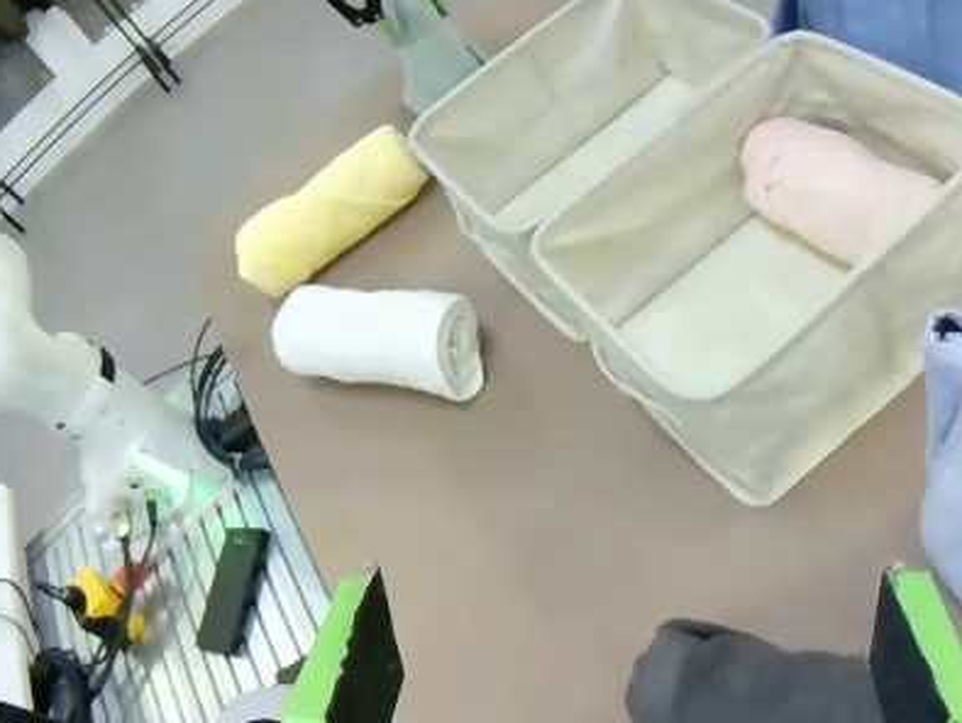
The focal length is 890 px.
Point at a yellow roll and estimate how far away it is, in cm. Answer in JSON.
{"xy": [360, 191], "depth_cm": 89.2}
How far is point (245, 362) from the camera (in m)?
0.904
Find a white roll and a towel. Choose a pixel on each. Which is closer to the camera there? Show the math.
White roll: at (360, 338), depth ≈ 74.9 cm
Towel: at (811, 174), depth ≈ 64.3 cm
Compare the depths: 64.3 < 74.9
Answer: towel
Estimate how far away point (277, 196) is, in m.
1.064
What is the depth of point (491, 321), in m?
0.800
